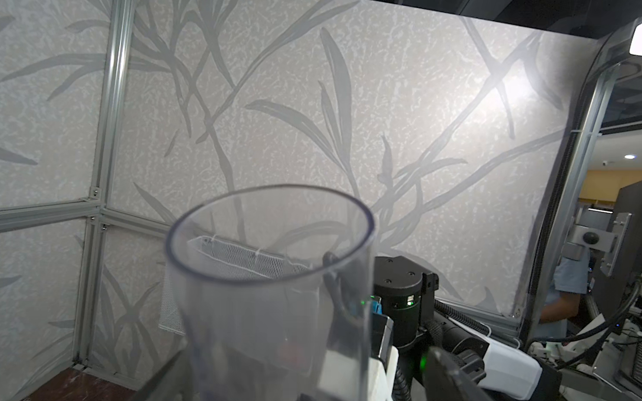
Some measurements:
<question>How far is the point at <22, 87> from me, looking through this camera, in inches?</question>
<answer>It's about 20.4 in away.</answer>
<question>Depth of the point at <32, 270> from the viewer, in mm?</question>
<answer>Its depth is about 603 mm.</answer>
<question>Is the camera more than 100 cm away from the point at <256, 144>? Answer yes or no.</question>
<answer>no</answer>
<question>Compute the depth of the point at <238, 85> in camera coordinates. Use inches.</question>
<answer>That's 26.7 in.</answer>
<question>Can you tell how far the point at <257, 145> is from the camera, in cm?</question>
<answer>Depth: 68.6 cm.</answer>
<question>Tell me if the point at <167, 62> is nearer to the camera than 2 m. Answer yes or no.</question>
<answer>yes</answer>
